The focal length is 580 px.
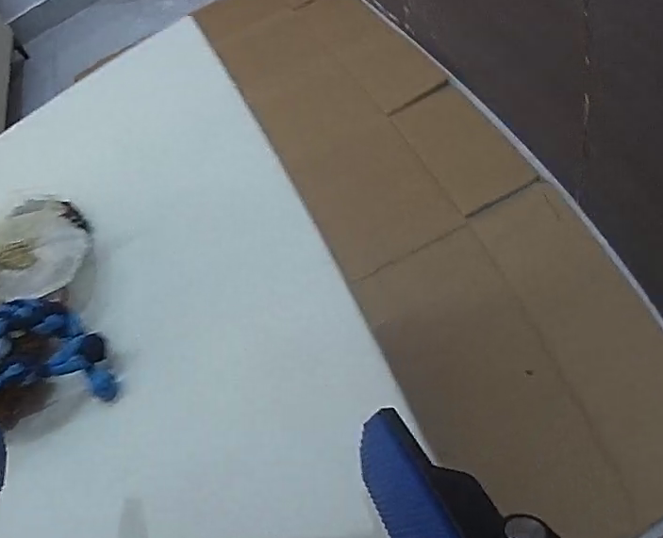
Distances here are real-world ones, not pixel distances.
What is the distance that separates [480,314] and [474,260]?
0.077 metres

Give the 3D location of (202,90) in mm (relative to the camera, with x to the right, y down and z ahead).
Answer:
(-69, -99, 306)

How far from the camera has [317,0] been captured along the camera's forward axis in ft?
3.934

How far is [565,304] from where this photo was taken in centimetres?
65.5

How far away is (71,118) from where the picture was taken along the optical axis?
0.340 meters

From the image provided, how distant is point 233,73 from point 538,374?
832 millimetres

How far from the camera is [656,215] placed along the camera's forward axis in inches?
21.69

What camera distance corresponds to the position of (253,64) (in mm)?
1116

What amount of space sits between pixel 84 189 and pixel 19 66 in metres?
1.535

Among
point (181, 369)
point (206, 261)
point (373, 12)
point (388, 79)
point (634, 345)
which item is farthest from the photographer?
point (373, 12)

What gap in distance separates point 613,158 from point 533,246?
164 mm

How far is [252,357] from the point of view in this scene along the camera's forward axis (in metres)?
0.200

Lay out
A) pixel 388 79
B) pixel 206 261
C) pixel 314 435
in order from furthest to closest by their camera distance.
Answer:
pixel 388 79
pixel 206 261
pixel 314 435

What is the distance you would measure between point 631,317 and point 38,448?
63.2cm

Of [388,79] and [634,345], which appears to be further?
[388,79]

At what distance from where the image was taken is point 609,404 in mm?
574

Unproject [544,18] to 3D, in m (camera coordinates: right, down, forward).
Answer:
(0.254, -0.270, 0.579)

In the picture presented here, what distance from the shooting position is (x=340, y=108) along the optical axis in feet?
3.136

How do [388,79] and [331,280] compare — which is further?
[388,79]

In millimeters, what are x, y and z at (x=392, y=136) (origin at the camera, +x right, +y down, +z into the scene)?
(101, -203, 889)

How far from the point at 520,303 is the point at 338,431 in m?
0.546

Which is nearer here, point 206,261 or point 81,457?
point 81,457

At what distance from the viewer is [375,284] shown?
74.2 centimetres
